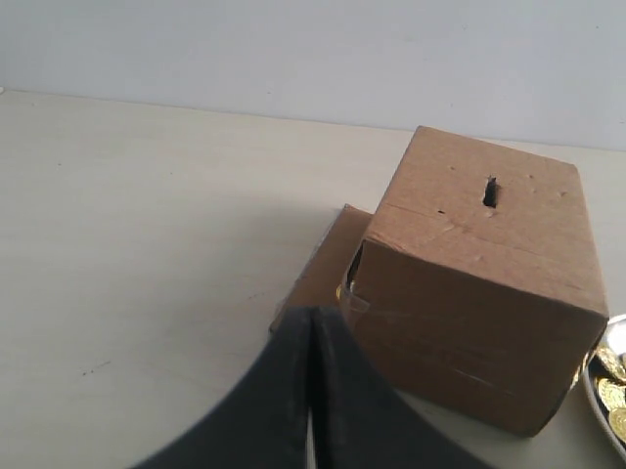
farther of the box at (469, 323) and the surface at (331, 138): surface at (331, 138)
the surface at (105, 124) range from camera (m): 0.605
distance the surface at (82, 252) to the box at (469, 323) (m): 0.313
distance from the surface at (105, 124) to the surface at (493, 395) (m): 0.529
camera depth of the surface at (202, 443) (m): 0.063
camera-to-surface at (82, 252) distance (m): 0.408
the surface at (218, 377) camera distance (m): 0.321
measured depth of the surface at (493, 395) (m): 0.299
